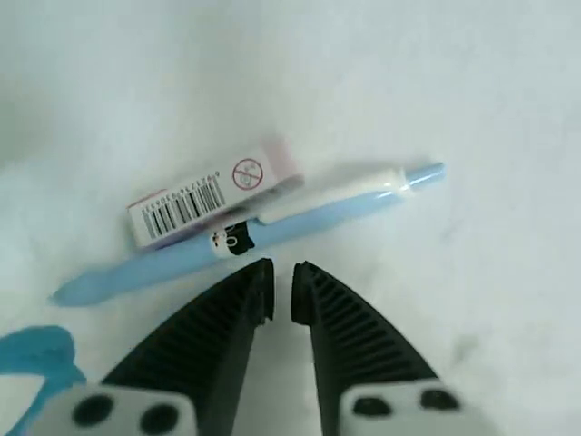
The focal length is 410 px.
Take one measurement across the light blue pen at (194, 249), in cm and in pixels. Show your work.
True span ≈ 15.9 cm
Endpoints: (50, 297), (444, 168)
Span in pixels = √((444 − 50)² + (297 − 168)²) = 415 px
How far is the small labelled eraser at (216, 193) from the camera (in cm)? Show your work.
True span ≈ 6.6 cm
Endpoints: (133, 230), (294, 160)
Span in pixels = √((294 − 133)² + (230 − 160)²) = 176 px
Distance = focal length × true span / span in pixels = 410 × 6.6 / 176 = 15.4 cm
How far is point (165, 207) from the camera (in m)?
0.149
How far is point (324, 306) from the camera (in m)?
0.113
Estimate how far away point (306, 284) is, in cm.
12.1
